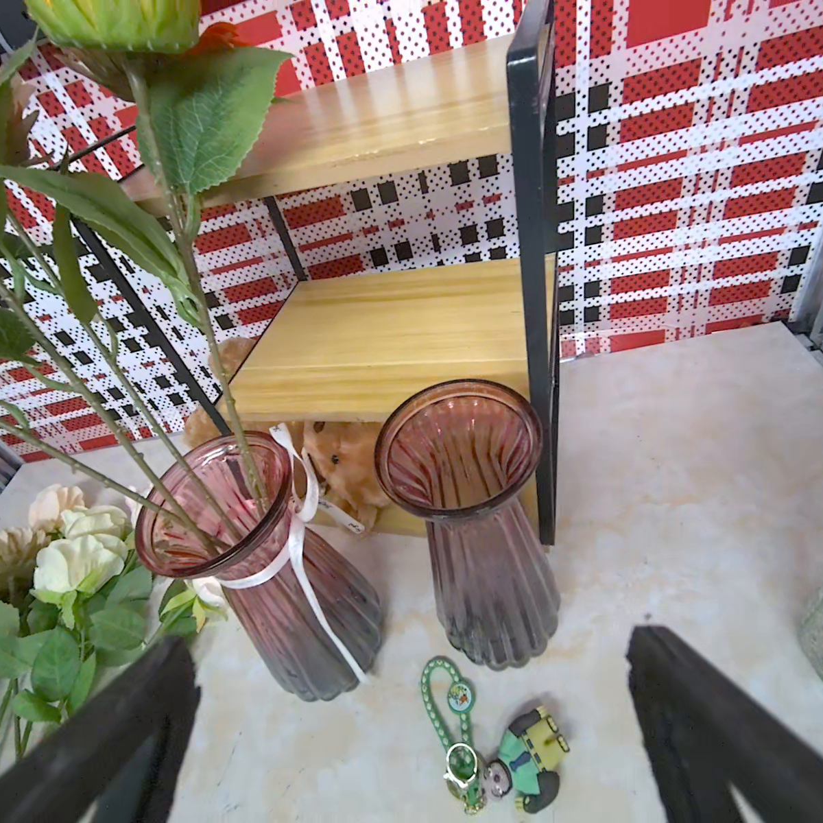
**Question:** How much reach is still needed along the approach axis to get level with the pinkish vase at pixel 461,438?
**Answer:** 20.1 centimetres.

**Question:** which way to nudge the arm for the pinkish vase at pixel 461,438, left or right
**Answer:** Right.

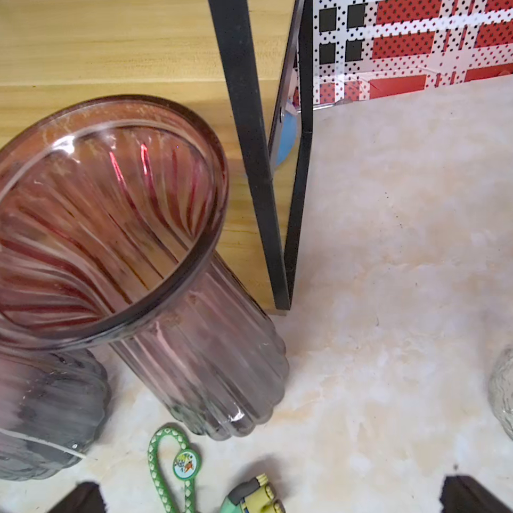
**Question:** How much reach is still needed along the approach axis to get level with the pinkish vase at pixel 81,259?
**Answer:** 8.4 centimetres.

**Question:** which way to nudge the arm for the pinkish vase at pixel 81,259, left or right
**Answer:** Left.

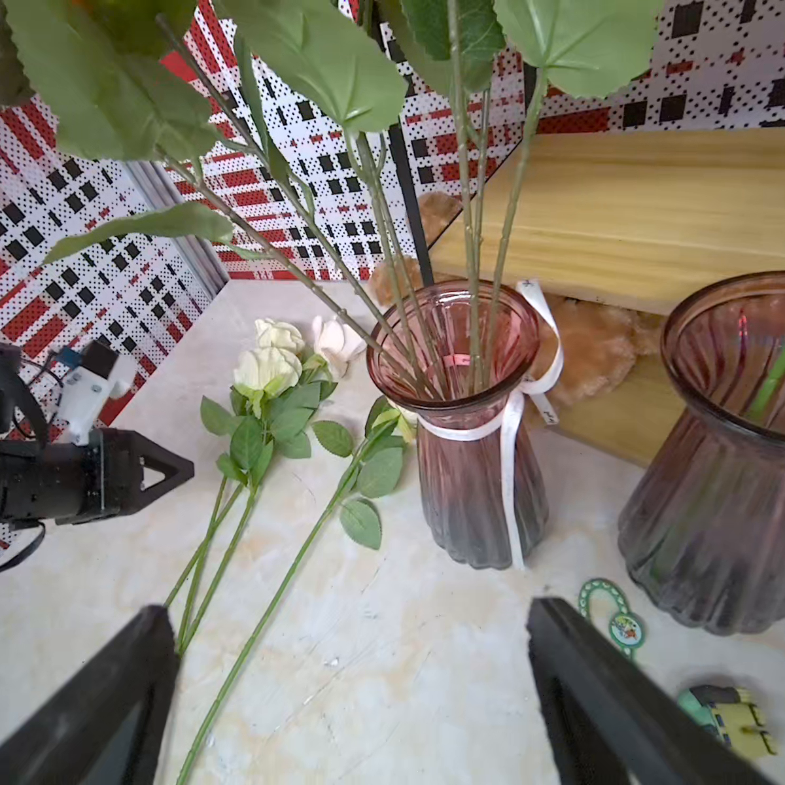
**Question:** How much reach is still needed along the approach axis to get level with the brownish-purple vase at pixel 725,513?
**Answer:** 11.5 centimetres.

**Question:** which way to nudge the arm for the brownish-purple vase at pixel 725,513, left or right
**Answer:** Right.

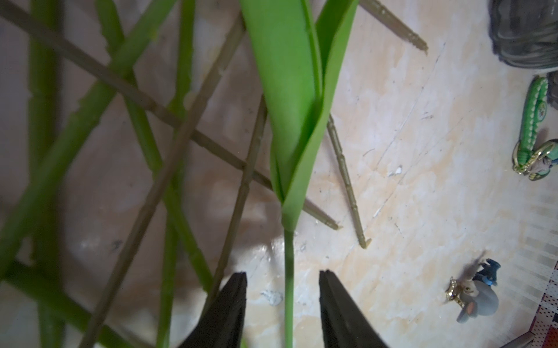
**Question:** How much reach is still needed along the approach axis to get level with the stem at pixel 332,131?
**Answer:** 4.7 centimetres.

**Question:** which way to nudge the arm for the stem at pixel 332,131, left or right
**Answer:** Right.

